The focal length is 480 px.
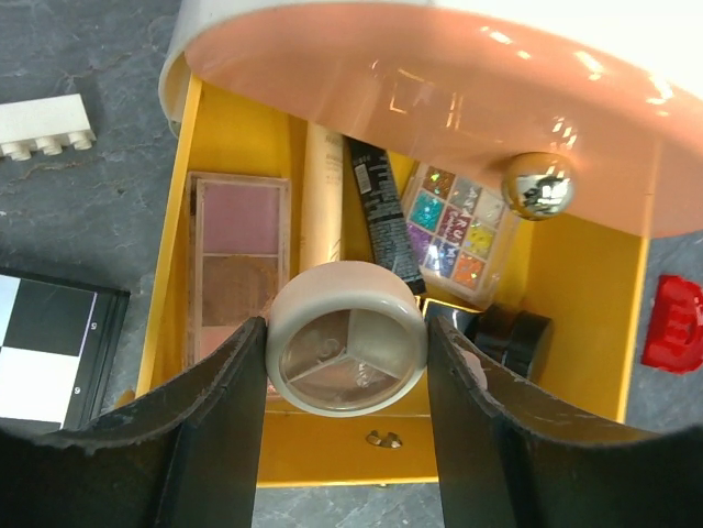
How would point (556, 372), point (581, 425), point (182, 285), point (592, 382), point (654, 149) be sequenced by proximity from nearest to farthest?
1. point (581, 425)
2. point (654, 149)
3. point (182, 285)
4. point (592, 382)
5. point (556, 372)

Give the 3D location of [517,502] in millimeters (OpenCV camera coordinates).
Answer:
(22, 31, 61)

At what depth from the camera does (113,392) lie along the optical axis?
295 mm

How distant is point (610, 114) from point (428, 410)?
18.4 centimetres

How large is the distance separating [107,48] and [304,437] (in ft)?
0.838

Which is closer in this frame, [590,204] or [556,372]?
[590,204]

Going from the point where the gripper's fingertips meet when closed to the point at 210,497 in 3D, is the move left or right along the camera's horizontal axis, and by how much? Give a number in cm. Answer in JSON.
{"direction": "left", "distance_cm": 2.2}

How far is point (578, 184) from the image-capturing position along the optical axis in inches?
6.48

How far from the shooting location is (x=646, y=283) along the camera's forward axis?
479 millimetres

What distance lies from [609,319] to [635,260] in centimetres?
3.2

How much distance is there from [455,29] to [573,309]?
0.198 meters

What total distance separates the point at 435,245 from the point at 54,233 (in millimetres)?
222

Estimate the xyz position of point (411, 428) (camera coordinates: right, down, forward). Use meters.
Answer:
(0.030, 0.081, 0.235)

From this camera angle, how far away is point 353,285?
0.421ft

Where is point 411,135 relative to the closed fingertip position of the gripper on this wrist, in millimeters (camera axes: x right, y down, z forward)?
(20, -59, 0)

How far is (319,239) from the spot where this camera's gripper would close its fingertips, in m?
0.079

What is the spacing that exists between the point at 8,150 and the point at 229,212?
0.440ft

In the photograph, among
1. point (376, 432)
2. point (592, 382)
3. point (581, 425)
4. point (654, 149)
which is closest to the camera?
point (581, 425)

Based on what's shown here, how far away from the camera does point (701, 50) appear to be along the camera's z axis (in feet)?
0.360

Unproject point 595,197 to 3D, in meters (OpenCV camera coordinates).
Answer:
(0.090, -0.024, 0.173)

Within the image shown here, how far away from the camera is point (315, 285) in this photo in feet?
0.430

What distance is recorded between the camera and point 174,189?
0.477 feet

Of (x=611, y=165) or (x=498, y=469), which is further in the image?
(x=611, y=165)

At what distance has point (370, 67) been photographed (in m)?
0.116

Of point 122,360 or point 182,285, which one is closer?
point 182,285

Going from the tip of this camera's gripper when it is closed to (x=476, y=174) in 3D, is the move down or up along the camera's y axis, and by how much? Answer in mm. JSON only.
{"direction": "up", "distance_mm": 51}

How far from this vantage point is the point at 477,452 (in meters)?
0.080
